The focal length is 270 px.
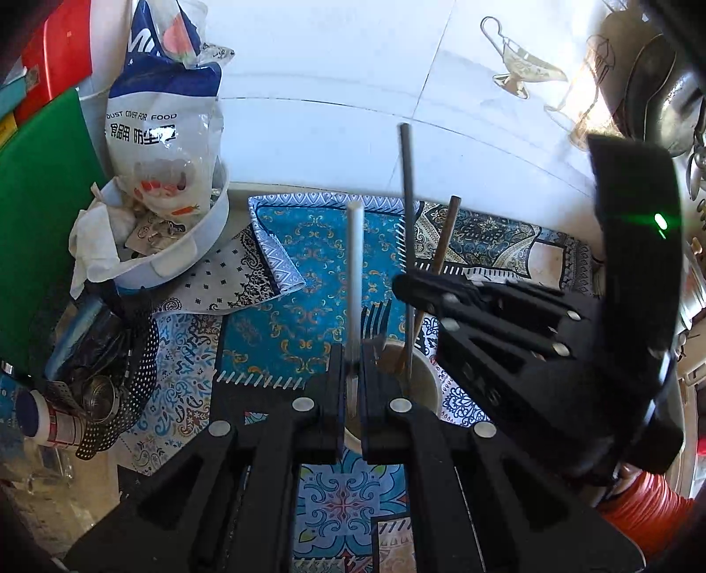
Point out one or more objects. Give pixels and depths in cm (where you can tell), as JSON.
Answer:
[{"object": "grey chopstick", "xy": [408, 199]}, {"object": "food-cover bag", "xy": [164, 114], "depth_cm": 13.9}, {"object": "white holder cup", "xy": [431, 388], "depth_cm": 19.2}, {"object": "black perforated basket", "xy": [122, 378]}, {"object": "wooden-handled utensil", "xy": [442, 243], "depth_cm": 16.9}, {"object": "fork", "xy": [376, 314], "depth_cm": 31.9}]

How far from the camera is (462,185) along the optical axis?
1.124 ft

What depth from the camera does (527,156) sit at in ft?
0.936

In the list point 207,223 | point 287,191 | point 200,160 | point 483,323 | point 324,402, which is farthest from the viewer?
point 287,191

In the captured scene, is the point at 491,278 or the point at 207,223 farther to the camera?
the point at 491,278

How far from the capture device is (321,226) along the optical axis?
0.375 metres

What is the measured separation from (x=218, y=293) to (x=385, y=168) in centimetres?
25.5

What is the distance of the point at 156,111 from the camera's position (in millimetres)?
134

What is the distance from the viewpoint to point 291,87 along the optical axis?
23.0 cm

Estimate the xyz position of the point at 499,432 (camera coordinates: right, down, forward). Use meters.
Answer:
(0.042, 0.043, 0.062)

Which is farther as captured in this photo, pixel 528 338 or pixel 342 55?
pixel 342 55

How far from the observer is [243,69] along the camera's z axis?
203 millimetres

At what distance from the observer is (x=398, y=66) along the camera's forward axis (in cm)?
21.0

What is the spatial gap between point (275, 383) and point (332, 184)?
25.8 cm

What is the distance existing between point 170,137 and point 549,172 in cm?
46.2

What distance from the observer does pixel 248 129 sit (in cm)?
27.0

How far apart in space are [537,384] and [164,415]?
1.016ft

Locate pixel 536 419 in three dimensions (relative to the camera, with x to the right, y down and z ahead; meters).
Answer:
(0.055, 0.041, 0.061)
